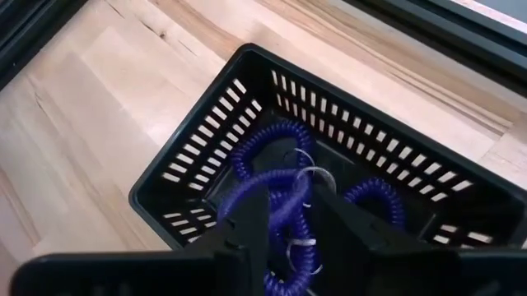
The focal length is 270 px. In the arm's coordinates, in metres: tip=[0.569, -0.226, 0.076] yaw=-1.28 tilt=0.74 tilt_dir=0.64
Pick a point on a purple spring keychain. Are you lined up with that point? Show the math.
Purple spring keychain: pixel (276, 210)
Spot straight below the gripper: (307, 205)
Gap right in the picture ≈ -0.016 m
Gap up in the picture ≈ -0.002 m
Picture right, in the arm's axes = (cos(yaw), sin(yaw)) = (cos(-1.28), sin(-1.28)) = (0.287, -0.958)
Picture up, in the arm's axes = (-sin(yaw), cos(yaw)) = (0.958, 0.287)
Move = gap right × picture right + gap up × picture up = -0.016 × (0.287, -0.958) + (-0.002) × (0.958, 0.287) = (-0.007, 0.015) m
New position = tip + move = (0.569, -0.226) + (-0.007, 0.015) = (0.562, -0.211) m
Length of the move = √((-0.007)² + 0.015²) = 0.017 m
Lined up (within 0.02 m)? 0.017 < 0.02, so yes
